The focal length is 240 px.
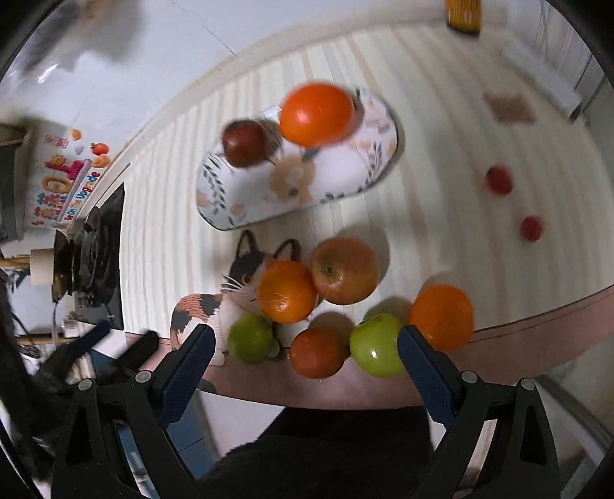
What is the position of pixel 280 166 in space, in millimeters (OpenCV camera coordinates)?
(-31, -119, 284)

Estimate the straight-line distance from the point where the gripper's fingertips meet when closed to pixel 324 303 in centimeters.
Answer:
12.9

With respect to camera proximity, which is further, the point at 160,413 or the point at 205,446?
the point at 205,446

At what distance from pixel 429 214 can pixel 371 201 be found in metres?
0.064

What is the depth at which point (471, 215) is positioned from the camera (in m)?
0.200

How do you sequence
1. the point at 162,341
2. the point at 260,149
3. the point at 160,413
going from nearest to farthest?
the point at 160,413 < the point at 260,149 < the point at 162,341

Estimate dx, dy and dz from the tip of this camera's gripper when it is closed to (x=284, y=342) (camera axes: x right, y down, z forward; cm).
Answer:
(-2.6, 6.2, 14.4)

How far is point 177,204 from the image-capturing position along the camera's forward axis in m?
0.375

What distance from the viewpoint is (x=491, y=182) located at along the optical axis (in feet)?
0.584

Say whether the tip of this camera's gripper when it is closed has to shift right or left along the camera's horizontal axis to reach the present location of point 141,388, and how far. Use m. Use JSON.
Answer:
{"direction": "left", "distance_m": 0.057}

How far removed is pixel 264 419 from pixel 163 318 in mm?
1103

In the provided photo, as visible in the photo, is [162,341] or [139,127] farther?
[139,127]

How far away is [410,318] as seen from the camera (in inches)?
7.49

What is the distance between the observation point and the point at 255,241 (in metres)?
0.299

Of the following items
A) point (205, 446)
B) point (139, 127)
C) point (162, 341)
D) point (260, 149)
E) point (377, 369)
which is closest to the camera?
point (377, 369)

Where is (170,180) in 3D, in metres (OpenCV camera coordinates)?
(-0.264, -0.157, 0.395)

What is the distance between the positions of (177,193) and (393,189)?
361 millimetres

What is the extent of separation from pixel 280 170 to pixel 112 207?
584 millimetres

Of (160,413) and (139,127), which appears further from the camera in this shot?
(139,127)

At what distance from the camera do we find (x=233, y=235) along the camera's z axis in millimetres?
314

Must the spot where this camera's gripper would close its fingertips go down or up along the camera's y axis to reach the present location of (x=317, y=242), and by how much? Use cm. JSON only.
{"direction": "up", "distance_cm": 5.6}

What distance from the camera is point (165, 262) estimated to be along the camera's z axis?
1.237ft

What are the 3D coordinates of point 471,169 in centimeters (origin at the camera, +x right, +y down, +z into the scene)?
(18.3, -10.0, 20.0)

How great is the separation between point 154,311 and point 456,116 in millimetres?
578

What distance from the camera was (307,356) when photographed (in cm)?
20.9

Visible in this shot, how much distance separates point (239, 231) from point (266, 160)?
0.103m

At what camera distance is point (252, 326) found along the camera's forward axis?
0.818 ft
